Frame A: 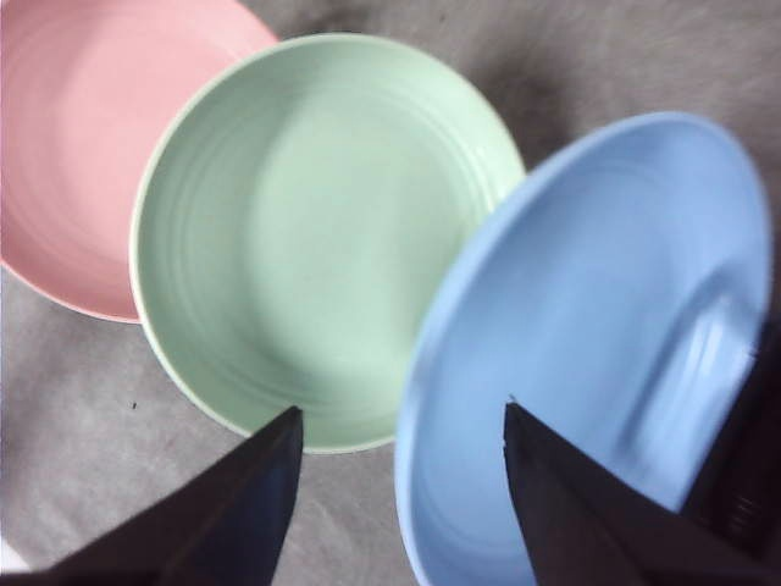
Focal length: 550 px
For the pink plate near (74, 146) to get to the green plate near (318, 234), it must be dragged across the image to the right.
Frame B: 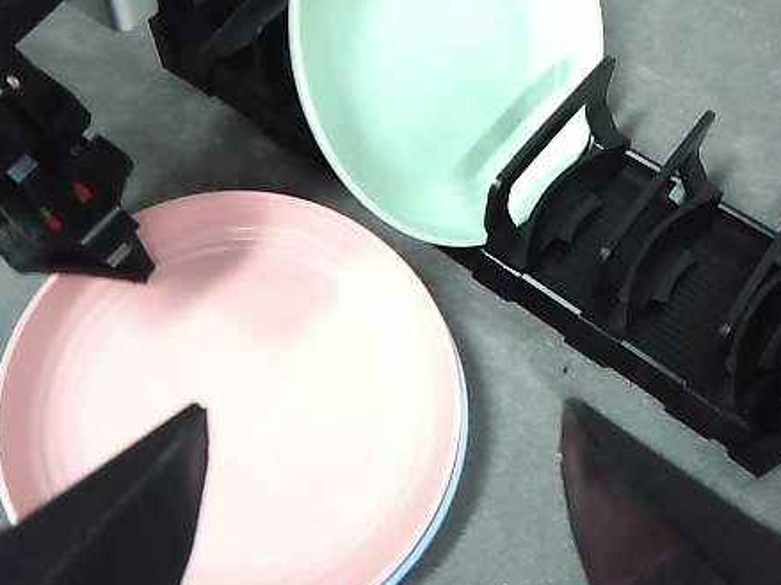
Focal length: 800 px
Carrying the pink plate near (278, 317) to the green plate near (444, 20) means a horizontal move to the right in the frame.
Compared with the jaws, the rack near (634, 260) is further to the right in the image.
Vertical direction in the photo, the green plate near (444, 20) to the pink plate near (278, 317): down.
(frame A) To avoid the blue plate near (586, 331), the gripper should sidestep left.
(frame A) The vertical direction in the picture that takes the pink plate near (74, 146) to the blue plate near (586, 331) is down.
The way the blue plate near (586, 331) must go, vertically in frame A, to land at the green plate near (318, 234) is up.
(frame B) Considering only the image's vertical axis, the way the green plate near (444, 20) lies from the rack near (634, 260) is up.
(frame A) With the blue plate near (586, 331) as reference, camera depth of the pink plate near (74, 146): farther.
